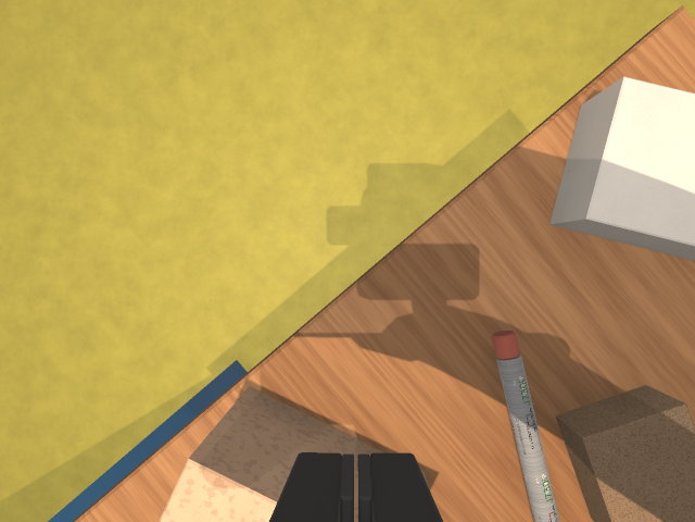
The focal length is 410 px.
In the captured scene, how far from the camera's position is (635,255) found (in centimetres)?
23.5

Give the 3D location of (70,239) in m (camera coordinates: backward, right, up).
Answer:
(-1.207, -0.809, 0.062)

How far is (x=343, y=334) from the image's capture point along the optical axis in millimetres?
242

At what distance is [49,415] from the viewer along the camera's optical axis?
121.8 centimetres

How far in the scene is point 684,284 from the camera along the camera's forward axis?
235 mm

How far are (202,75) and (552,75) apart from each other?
3.238 ft

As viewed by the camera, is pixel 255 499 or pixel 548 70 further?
pixel 548 70

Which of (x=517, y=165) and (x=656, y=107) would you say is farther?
(x=517, y=165)

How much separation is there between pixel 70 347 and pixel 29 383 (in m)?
0.162

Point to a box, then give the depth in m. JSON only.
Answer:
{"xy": [633, 457], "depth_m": 0.207}

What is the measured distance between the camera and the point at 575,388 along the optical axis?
238 millimetres

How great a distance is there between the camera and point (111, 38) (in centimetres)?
119.2

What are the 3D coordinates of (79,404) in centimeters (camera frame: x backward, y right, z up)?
(-121.5, -78.5, -41.9)

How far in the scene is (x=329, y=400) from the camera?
24.3 centimetres

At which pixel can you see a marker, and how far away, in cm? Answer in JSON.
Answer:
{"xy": [525, 426], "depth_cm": 22.6}

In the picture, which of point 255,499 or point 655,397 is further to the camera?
point 655,397

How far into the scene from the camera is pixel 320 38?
1.173 m

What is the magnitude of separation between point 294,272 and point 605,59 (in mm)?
1051

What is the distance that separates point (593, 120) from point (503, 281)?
9.6cm
